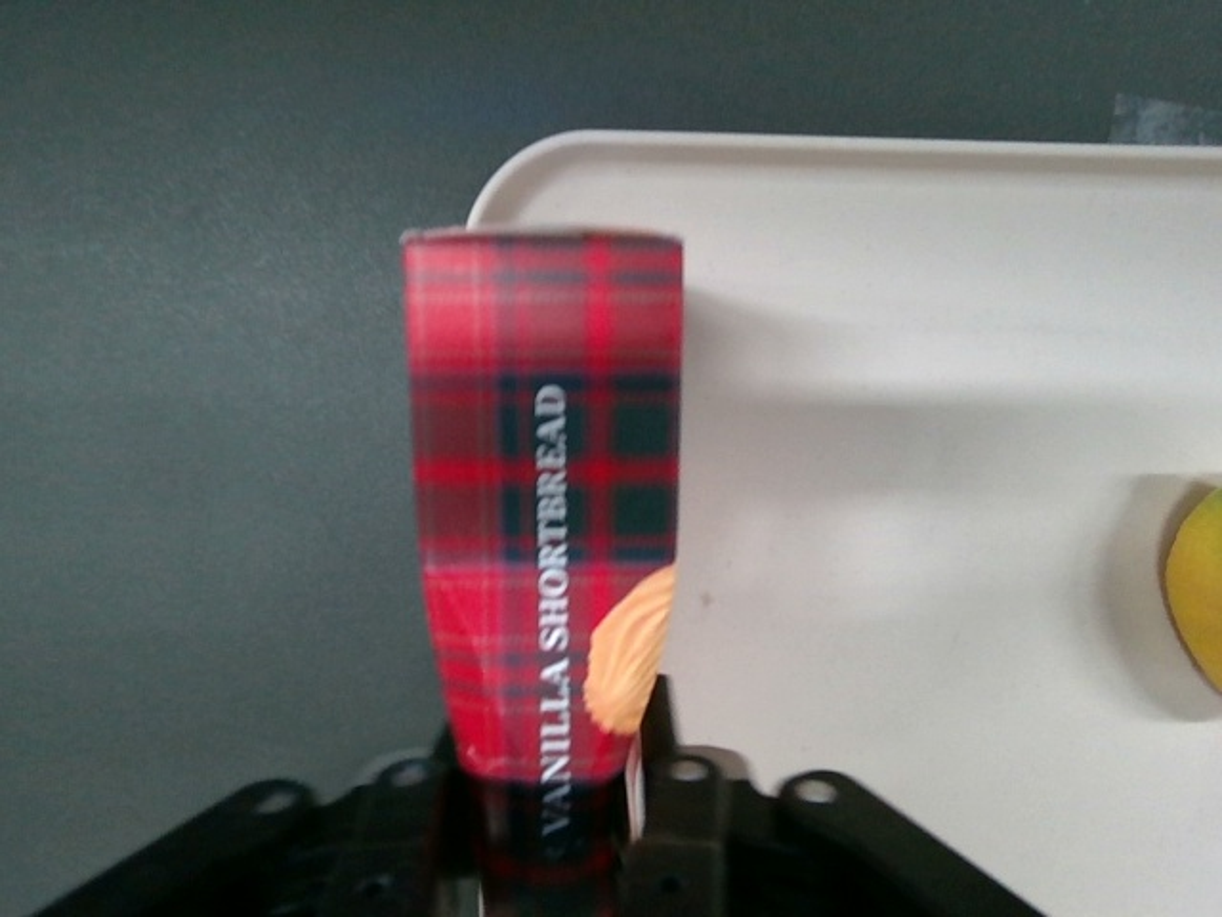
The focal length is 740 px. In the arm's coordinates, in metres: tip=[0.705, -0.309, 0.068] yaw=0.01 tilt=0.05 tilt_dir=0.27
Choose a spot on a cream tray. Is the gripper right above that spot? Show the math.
Cream tray: at (917, 383)
Going straight down, the gripper lands at: (561, 705)
Gap right in the image ≈ 0.103 m
Gap up in the image ≈ 0.068 m
Image right, in the arm's axes = (cos(yaw), sin(yaw)) = (cos(0.01), sin(0.01)) = (1.000, 0.010)
Image up, in the arm's axes = (-sin(yaw), cos(yaw)) = (-0.010, 1.000)
Move = gap right × image right + gap up × image up = 0.103 × (1.000, 0.010) + 0.068 × (-0.010, 1.000) = (0.102, 0.069) m
New position = tip + move = (0.705, -0.309) + (0.102, 0.069) = (0.807, -0.240) m
Distance to move = √(0.102² + 0.069²) = 0.123 m
Lined up (within 0.02 m)? 0.123 ≥ 0.02, so no
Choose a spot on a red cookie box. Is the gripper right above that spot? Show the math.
Red cookie box: at (545, 478)
Going straight down, the gripper lands at: (561, 705)
Gap right in the image ≈ 0.000 m
Gap up in the image ≈ 0.059 m
Image right, in the arm's axes = (cos(yaw), sin(yaw)) = (cos(0.01), sin(0.01)) = (1.000, 0.010)
Image up, in the arm's axes = (-sin(yaw), cos(yaw)) = (-0.010, 1.000)
Move = gap right × image right + gap up × image up = 0.000 × (1.000, 0.010) + 0.059 × (-0.010, 1.000) = (-0.001, 0.059) m
New position = tip + move = (0.705, -0.309) + (-0.001, 0.059) = (0.704, -0.250) m
Distance to move = √((-0.001)² + 0.059²) = 0.059 m
Lined up (within 0.02 m)? 0.059 ≥ 0.02, so no
